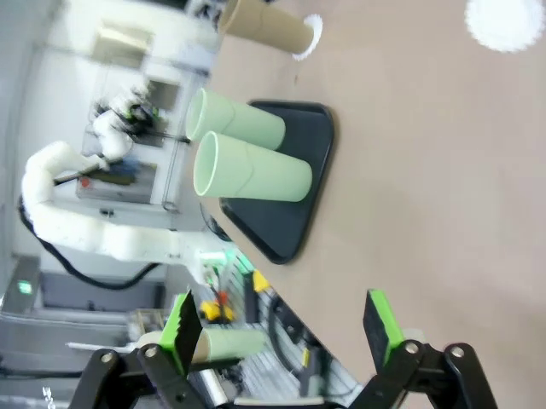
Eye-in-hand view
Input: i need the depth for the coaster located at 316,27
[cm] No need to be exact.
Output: It's 49cm away.
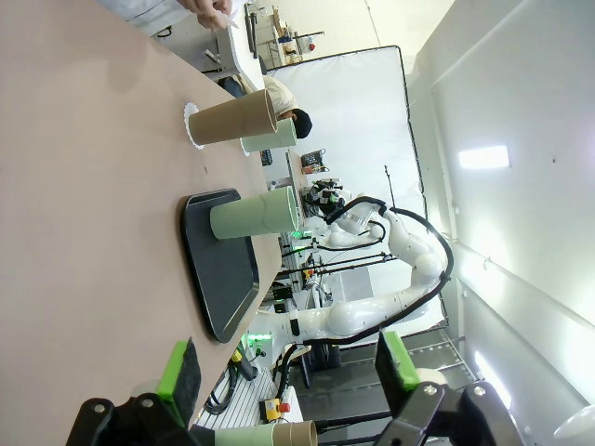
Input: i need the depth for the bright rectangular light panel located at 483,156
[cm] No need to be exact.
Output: It's 291cm away.
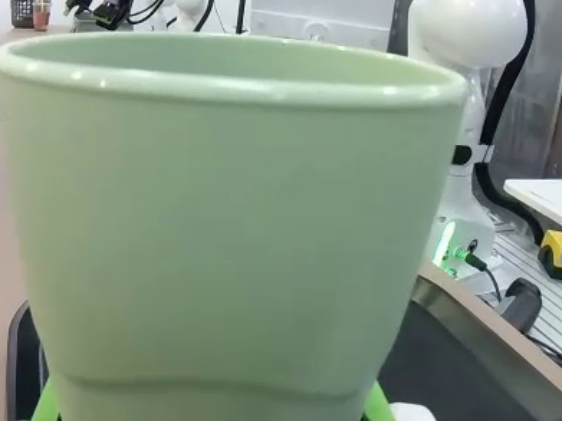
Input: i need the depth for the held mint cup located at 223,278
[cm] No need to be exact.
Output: It's 6cm away.
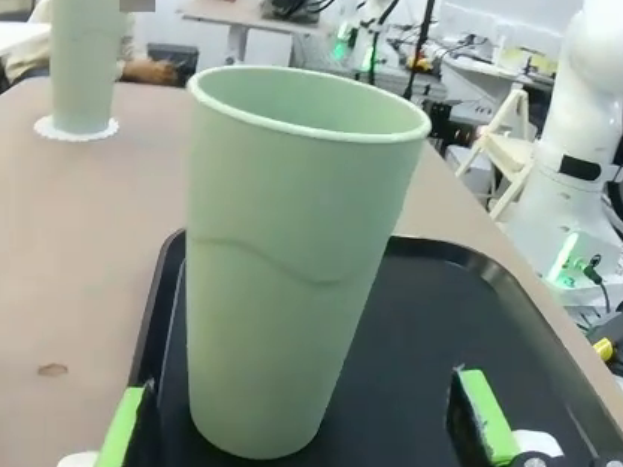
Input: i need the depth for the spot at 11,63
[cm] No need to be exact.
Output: It's 192cm away.
